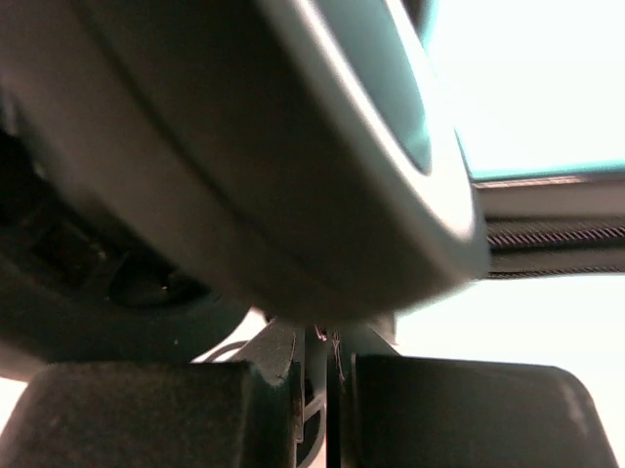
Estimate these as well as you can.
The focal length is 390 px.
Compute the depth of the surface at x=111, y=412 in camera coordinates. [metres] 0.033
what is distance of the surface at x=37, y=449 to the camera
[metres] 0.031
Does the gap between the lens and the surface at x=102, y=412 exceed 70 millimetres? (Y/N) N.
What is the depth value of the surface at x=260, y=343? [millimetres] 92
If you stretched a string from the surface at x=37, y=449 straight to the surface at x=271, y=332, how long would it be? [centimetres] 7.1
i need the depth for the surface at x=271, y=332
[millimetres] 100
